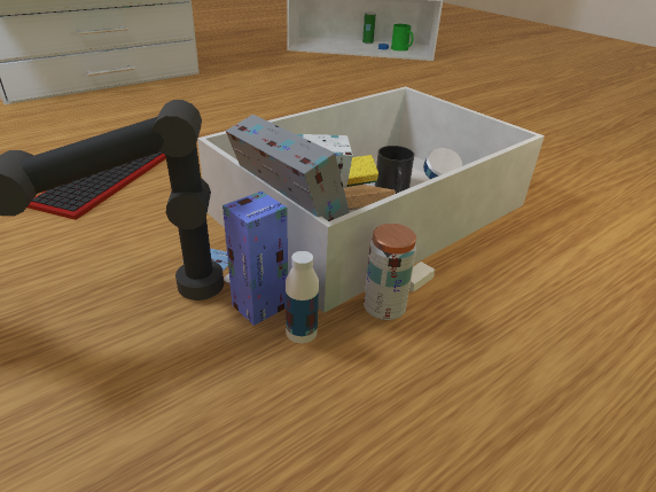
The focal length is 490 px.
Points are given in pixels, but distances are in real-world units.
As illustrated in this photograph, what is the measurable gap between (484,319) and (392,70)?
4.827 feet

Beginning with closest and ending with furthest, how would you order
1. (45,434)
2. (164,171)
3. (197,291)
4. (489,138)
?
(45,434)
(197,291)
(489,138)
(164,171)

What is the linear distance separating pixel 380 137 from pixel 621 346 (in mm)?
762

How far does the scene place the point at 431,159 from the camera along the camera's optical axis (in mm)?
1116

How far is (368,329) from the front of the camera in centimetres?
79.1

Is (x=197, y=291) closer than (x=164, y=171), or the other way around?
(x=197, y=291)

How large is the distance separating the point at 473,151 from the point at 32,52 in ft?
4.42

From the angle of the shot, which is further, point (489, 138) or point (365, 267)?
point (489, 138)

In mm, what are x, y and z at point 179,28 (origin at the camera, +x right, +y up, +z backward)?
(-527, 773, -1748)

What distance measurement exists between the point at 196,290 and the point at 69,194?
0.47 meters

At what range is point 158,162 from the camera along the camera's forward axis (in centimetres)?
124.2

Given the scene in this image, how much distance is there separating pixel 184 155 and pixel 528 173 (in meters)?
0.75

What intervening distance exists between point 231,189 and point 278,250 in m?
0.24

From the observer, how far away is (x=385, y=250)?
2.400 ft

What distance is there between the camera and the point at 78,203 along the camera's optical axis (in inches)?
41.02

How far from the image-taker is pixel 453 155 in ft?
3.70

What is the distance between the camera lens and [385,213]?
0.80 metres

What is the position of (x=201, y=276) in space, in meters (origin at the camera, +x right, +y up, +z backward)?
(-0.211, -0.052, -0.822)

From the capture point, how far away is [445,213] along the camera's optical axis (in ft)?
3.05

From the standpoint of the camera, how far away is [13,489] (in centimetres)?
56.0

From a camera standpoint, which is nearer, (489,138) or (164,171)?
(489,138)

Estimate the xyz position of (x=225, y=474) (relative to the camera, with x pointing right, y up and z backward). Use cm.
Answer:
(-12.2, -27.1, -58.4)

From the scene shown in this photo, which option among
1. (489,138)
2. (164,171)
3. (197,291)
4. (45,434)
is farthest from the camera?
(164,171)
